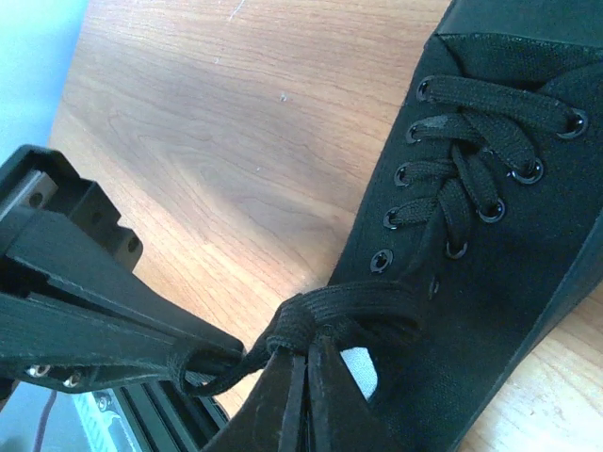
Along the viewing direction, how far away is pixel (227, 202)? 26.8 centimetres.
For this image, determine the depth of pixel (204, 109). 30.0 centimetres.
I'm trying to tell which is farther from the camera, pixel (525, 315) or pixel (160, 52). Pixel (160, 52).
